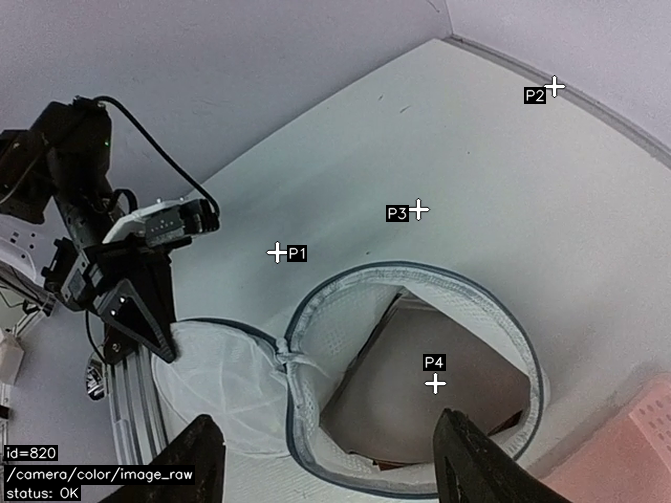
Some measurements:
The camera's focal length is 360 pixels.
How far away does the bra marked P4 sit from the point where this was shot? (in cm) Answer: 26.2 cm.
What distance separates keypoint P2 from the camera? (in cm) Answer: 44.1 cm.
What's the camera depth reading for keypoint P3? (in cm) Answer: 41.2 cm.
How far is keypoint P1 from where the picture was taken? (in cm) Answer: 46.4 cm.
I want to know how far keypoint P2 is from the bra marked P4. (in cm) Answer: 48.1 cm.
